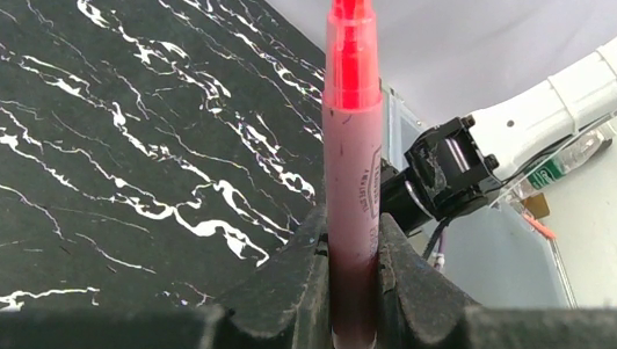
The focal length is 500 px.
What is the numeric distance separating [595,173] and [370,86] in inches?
122.69

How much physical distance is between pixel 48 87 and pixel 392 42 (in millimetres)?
494

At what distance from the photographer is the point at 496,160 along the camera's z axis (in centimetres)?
45.0

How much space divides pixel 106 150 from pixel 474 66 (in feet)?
1.836

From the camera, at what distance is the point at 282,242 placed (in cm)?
43.9

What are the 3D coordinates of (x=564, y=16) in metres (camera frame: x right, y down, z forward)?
(0.361, -0.223, 0.665)

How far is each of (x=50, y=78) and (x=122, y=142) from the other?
0.064m

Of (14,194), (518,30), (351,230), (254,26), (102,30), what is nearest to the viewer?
(351,230)

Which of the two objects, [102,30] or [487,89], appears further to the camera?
[487,89]

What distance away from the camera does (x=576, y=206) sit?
105.73 inches

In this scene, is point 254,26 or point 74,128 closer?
point 74,128

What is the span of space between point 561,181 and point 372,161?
314.2cm

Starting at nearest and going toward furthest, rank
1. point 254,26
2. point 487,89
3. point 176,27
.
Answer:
point 176,27, point 254,26, point 487,89

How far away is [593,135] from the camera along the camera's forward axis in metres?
0.807

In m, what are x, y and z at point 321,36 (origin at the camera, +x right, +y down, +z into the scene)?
(0.021, -0.197, 0.712)

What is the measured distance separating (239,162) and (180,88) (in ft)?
0.273

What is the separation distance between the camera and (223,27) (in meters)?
0.558

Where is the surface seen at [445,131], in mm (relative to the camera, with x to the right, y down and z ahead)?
(133, -41, 472)

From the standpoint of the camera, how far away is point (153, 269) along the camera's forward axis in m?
0.342

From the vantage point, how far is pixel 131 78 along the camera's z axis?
42.0 cm

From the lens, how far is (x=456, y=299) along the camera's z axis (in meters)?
0.080

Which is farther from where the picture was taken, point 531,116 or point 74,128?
point 531,116

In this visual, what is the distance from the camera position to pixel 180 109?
0.439 meters
